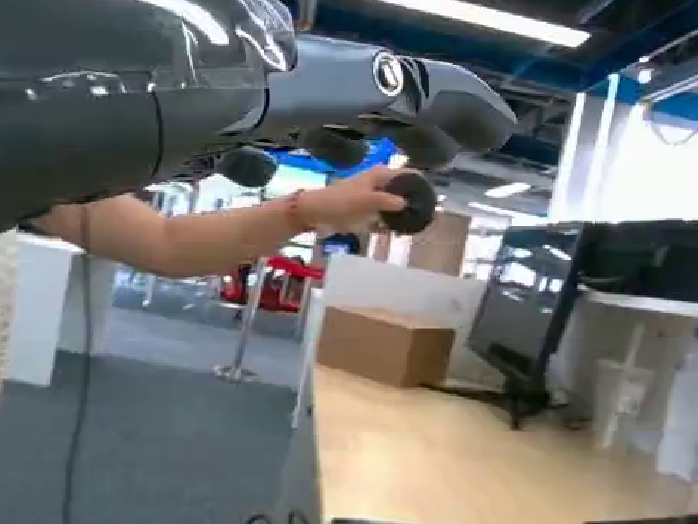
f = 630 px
Query: In terms of distance from the camera, does the spot at pixel [630, 419] exceed the spot at pixel [685, 121]?
Result: No
Query: Need depth of the spot at pixel [453, 291] from the camera. Reply in plain English.
Result: The camera depth at the spot at pixel [453, 291] is 1.45 metres.
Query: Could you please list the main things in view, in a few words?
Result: Robot hand, person's arm, dark round object, box, monitor, table
Query: depth of the box at pixel [382, 344]
Reply in plain English.
Result: Looking through the camera, the box at pixel [382, 344] is about 1.22 metres away.
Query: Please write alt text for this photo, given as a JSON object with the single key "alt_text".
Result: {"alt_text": "A person's arm holds out a dark round object beneath a robotic hand in a bright indoor space, with a brown box and a monitor on a table behind."}
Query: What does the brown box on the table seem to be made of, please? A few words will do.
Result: Cardboard, it seems
